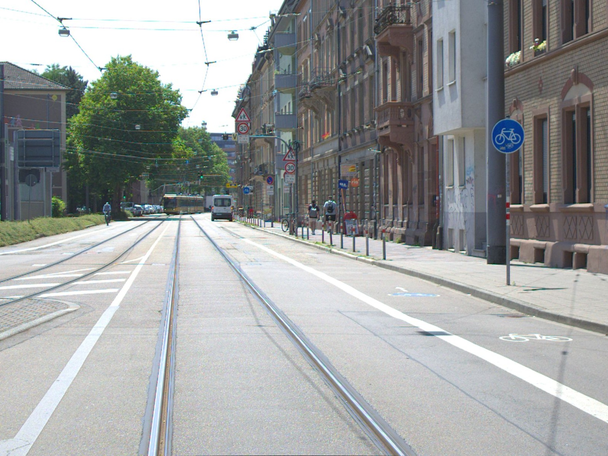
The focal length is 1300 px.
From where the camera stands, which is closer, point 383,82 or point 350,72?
point 383,82

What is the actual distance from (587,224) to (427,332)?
1200cm

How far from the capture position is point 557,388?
10.8 meters

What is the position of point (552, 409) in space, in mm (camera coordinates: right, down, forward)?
(1850, 1341, 9737)

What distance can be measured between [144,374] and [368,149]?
4825 centimetres

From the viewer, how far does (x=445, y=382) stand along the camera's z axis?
11145 mm

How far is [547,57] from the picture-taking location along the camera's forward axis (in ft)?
95.1

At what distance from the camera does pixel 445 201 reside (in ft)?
139

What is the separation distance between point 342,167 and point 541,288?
49506mm

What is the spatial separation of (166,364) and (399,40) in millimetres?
36561

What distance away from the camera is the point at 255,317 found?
1714cm

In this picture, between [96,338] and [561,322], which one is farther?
[561,322]

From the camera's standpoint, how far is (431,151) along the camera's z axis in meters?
44.3

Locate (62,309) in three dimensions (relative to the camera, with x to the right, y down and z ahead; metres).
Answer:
(-3.42, 1.15, 18.41)

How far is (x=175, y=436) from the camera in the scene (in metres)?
8.80

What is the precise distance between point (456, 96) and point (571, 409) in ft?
89.0

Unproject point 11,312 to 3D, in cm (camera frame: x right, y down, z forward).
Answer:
(-400, 115, 1774)

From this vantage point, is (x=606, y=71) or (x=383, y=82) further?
(x=383, y=82)

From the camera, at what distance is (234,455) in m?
7.79

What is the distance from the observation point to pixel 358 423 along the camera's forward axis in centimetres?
894

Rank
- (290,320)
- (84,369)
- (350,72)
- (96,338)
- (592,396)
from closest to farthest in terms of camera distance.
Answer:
(592,396) → (84,369) → (96,338) → (290,320) → (350,72)

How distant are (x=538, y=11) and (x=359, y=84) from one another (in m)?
32.9

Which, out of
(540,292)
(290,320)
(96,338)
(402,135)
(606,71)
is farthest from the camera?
(402,135)
